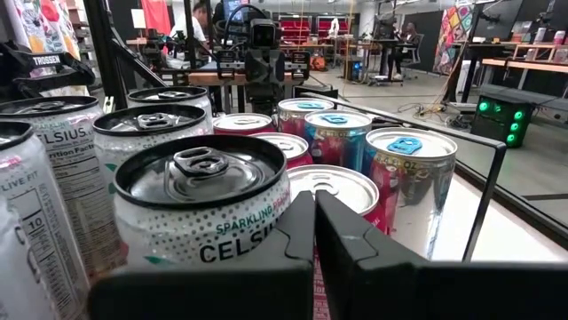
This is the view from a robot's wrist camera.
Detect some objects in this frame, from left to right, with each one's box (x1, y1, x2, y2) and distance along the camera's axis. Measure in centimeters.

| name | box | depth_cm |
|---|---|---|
| white Celsius can | [93, 104, 213, 194] | 14.2 |
| white Celsius can | [114, 135, 290, 267] | 9.9 |
| white Celsius can | [127, 86, 212, 122] | 20.4 |
| red soda can | [251, 132, 312, 169] | 19.1 |
| red soda can | [288, 164, 383, 320] | 14.8 |
| silver can with blue tab | [305, 110, 371, 172] | 20.7 |
| black computer tower | [343, 60, 363, 81] | 542.1 |
| silver can with blue tab | [362, 128, 458, 259] | 15.9 |
| office chair | [401, 34, 424, 79] | 516.9 |
| black computer tower | [471, 94, 534, 148] | 296.7 |
| computer monitor | [475, 0, 523, 40] | 349.3 |

